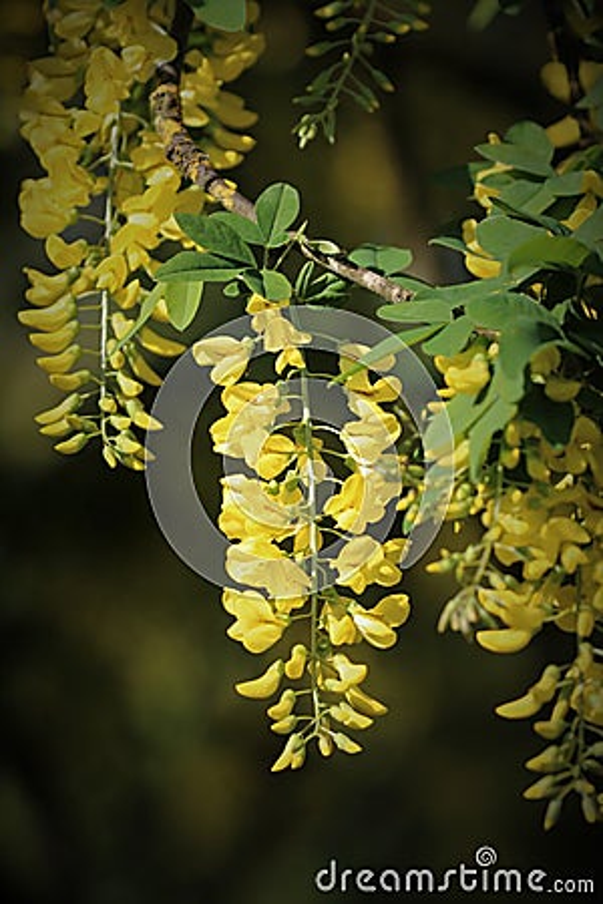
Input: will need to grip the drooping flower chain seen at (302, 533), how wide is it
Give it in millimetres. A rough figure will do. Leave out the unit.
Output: 67
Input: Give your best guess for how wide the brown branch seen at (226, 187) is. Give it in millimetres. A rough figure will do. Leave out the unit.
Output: 10
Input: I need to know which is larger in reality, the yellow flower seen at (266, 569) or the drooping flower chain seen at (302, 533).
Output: drooping flower chain
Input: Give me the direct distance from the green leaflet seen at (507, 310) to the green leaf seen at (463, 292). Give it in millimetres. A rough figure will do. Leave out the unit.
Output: 41
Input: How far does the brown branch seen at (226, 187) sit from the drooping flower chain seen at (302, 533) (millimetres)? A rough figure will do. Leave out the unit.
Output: 155
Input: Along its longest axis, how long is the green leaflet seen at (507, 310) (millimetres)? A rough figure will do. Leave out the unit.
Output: 32
